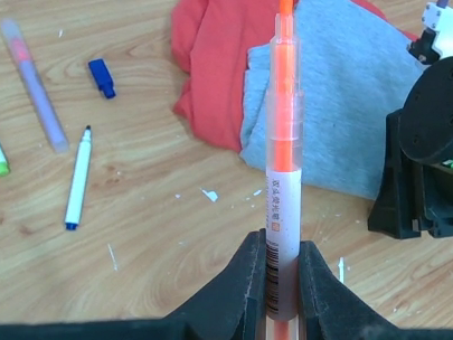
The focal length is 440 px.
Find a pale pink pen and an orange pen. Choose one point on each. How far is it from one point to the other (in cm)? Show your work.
Pale pink pen: at (8, 26), depth ~ 35.2 cm
Orange pen: at (284, 98), depth ~ 11.1 cm
Offset across the image ~ 25.1 cm
Depth offset = 35.2 - 11.1 = 24.1 cm
Total distance = sqrt(offset across the image**2 + depth offset**2) = sqrt(25.1**2 + 24.1**2) = 34.8 cm
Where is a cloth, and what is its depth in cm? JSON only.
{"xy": [359, 71], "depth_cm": 41.7}
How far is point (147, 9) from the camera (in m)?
0.41
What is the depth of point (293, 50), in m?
0.11
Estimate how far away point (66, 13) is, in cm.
38.0
